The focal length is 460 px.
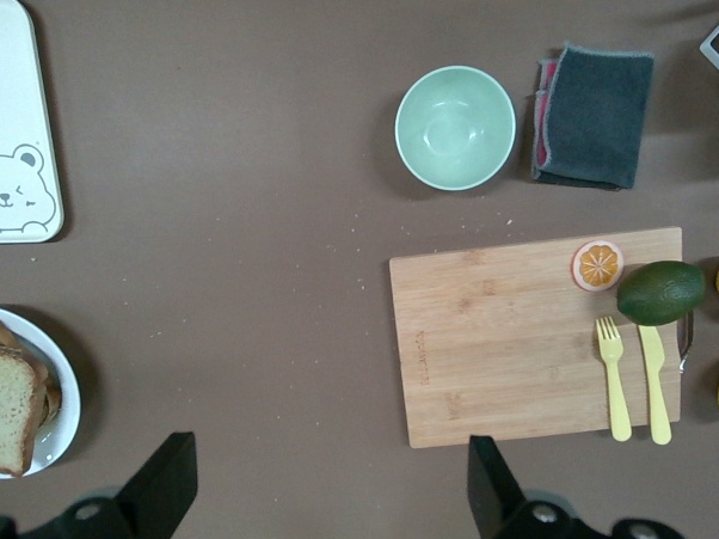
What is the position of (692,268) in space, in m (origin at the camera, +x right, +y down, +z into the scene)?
(0.340, -0.001, 0.463)

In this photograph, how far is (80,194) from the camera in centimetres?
54.7

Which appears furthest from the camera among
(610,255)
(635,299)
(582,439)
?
(582,439)

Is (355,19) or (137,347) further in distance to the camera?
(137,347)

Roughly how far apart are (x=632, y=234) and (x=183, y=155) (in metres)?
0.517

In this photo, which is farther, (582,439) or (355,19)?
(582,439)

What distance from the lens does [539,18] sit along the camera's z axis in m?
0.492

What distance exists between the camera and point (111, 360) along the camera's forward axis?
58.1 centimetres

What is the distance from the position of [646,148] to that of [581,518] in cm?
46.5

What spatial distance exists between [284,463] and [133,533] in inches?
20.59

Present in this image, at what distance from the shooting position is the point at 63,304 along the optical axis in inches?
22.51

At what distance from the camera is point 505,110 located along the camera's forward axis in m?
0.458

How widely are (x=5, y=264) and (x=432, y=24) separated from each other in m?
0.577

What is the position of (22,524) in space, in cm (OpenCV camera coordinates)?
(-45.9, 34.7, 62.7)

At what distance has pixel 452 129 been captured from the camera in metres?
0.500

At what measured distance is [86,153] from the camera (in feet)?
1.767

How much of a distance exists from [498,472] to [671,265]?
44.9cm

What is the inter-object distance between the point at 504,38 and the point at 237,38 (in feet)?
0.955

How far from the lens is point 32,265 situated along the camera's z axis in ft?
1.854

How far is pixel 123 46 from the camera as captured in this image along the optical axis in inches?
20.39

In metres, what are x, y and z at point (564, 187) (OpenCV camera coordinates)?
(0.232, -0.093, 0.518)

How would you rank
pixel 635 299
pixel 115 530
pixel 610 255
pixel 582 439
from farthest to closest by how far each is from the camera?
1. pixel 582 439
2. pixel 610 255
3. pixel 635 299
4. pixel 115 530

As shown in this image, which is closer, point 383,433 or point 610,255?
point 610,255
